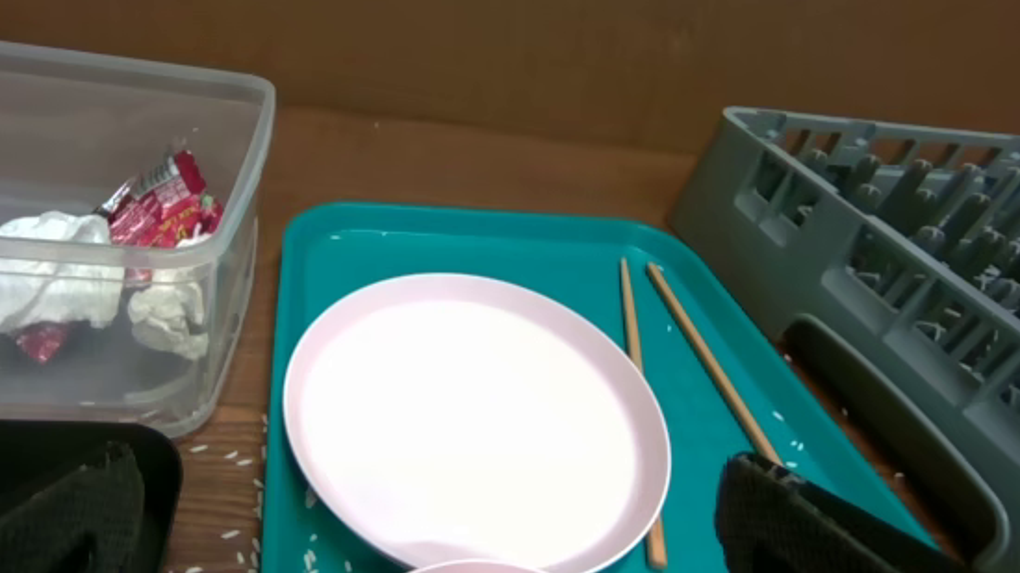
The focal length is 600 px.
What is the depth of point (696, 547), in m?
0.269
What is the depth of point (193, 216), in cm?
35.7
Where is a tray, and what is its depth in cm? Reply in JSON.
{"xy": [358, 243], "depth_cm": 41.6}
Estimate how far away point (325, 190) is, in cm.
47.3
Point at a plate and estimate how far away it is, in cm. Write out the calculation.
Location: (477, 434)
Endpoints: (284, 409), (665, 437)
Size in pixels = √((665 − 284)² + (437 − 409)²) = 382 px
Physical size ≈ 18.3 cm
Distance = focal length × physical size ÷ size in pixels = 600 × 18.3 ÷ 382 = 28.7 cm
